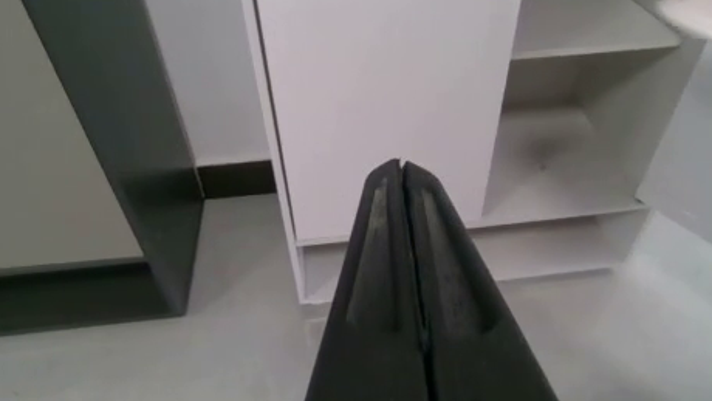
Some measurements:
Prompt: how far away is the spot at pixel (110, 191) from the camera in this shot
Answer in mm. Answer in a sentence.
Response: The camera is separated from the spot at pixel (110, 191) by 442mm.

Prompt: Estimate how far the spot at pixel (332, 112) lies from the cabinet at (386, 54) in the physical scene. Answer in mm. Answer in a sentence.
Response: The distance of the cabinet at (386, 54) from the spot at pixel (332, 112) is about 64mm.

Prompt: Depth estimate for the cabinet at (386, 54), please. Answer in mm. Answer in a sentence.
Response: From the look of it, the cabinet at (386, 54) is 383mm from the camera.

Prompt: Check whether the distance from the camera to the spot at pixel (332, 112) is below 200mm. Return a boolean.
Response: False

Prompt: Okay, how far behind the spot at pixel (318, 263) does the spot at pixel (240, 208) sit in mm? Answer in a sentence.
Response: Behind the spot at pixel (318, 263), at a greater camera distance, sits the spot at pixel (240, 208), by 101mm.

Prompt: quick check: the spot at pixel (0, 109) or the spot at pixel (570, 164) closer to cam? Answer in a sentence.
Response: Between the spot at pixel (0, 109) and the spot at pixel (570, 164), the one that comes first in depth is the spot at pixel (0, 109).

